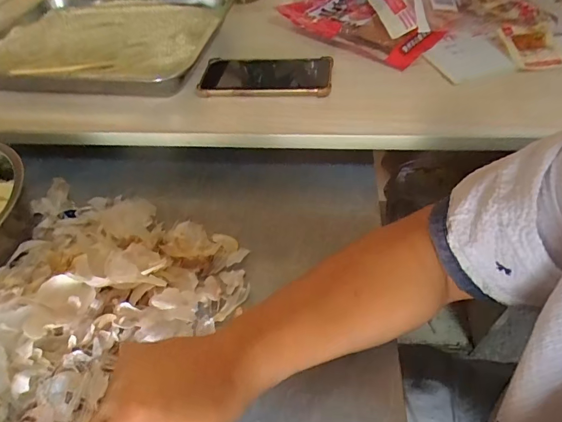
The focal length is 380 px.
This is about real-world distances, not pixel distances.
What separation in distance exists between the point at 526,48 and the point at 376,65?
0.644 ft

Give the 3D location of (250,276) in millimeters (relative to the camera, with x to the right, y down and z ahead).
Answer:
(-30, 65, 379)

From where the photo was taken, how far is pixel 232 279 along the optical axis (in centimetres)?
37.0

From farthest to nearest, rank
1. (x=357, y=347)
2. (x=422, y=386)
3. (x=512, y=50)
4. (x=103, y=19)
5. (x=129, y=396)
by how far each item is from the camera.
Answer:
1. (x=103, y=19)
2. (x=512, y=50)
3. (x=422, y=386)
4. (x=357, y=347)
5. (x=129, y=396)

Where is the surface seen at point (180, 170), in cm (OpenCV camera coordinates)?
(-13.0, -5.3, 49.3)

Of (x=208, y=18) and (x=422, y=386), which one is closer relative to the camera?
(x=422, y=386)

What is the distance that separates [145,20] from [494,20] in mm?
526

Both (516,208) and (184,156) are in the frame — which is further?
(184,156)

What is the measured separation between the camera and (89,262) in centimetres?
33.7

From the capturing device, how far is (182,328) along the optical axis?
1.101ft

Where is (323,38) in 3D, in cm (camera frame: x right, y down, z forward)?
(6.3, -25.6, 56.3)

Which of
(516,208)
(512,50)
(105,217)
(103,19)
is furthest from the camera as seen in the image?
(103,19)

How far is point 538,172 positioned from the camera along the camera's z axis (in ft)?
0.770

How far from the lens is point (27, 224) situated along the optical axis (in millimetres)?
397

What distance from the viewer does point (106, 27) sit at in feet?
1.970

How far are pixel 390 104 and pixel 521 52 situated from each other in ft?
0.666

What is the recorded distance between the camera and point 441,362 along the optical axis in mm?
492

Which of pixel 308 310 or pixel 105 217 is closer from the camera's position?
pixel 308 310

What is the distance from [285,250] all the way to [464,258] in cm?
30.5

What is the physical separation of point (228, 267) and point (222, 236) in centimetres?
4.1

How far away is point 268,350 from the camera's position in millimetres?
240

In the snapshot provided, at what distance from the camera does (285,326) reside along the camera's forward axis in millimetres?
253

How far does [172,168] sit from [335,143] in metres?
0.213
